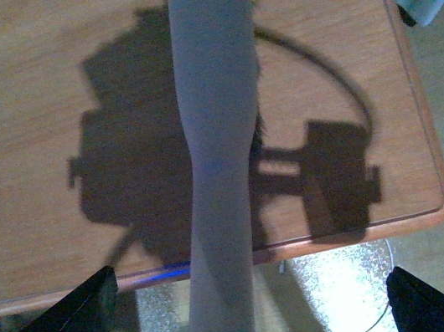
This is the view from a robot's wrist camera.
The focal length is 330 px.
[INFO] pre-approach TCP alignment for the handle at pixel x=214, y=168: Left by 12 mm and up by 12 mm
[INFO] jaw tips to the handle at pixel x=214, y=168 forward along the tool axis: 54 mm
